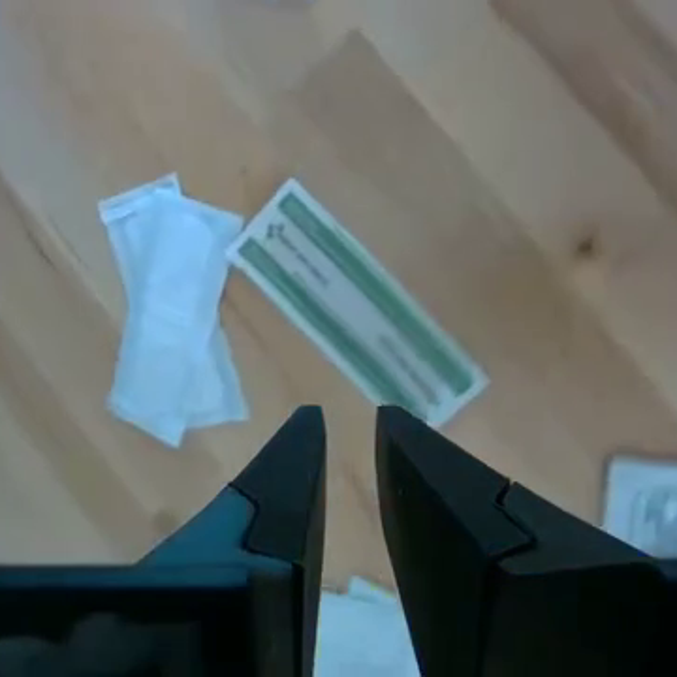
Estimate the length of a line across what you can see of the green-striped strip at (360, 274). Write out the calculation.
Physical size ≈ 8.4 cm
Endpoints: (285, 195), (468, 387)
Size in the image = √((468 - 285)² + (387 - 195)²) = 265 px
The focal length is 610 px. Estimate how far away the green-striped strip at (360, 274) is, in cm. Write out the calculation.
Distance = focal length × physical size / size in the image = 610 × 8.4 / 265 = 19.3 cm
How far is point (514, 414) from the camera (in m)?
0.186
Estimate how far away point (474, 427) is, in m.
0.191
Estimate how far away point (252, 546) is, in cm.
6.1
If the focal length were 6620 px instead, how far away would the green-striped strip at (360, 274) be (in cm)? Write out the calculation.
Distance = focal length × physical size / size in the image = 6620 × 8.4 / 265 = 209.8 cm
